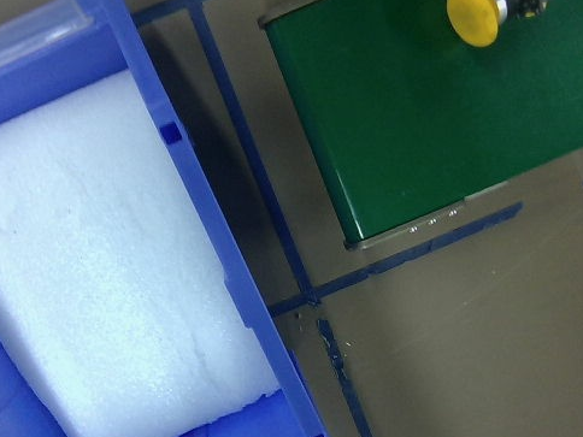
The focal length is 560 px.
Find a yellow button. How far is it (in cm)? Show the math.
Pixel: (472, 9)
Opposite edges: (448, 15), (499, 15)
Span in pixels = 499 - 448 = 51 px
Real span: about 2.9 cm
Distance from the camera = focal length * real span / span in pixels = 560 * 2.9 / 51 = 31.8 cm
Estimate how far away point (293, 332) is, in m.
0.447
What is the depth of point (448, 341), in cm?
46.4
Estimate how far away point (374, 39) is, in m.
0.341
